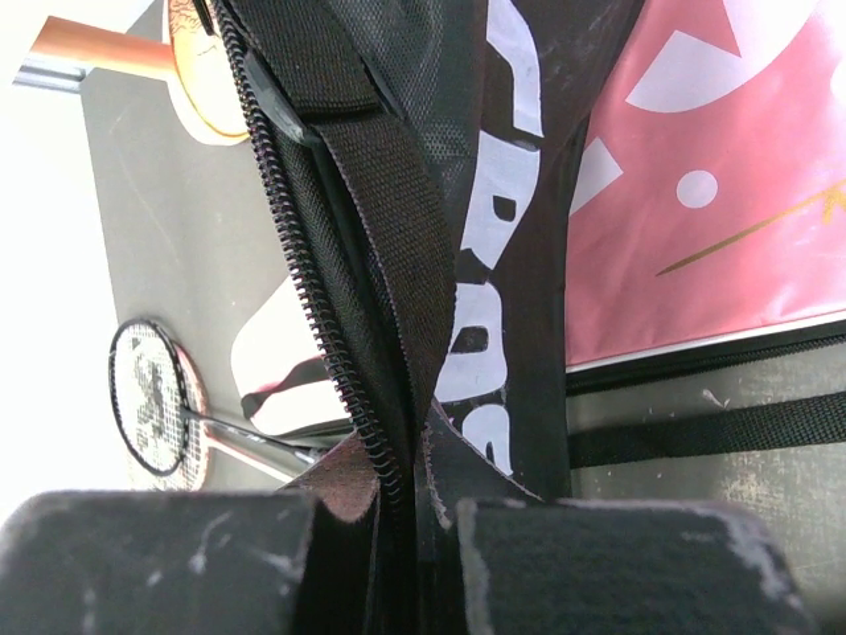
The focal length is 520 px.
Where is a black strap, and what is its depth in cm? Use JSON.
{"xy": [814, 420], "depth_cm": 21.2}
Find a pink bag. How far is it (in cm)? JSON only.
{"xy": [709, 218], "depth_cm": 22.0}
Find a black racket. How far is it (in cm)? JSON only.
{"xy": [163, 433], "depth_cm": 64.0}
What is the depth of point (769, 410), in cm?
22.2
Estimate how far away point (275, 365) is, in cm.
44.5
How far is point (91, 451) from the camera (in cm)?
76.4
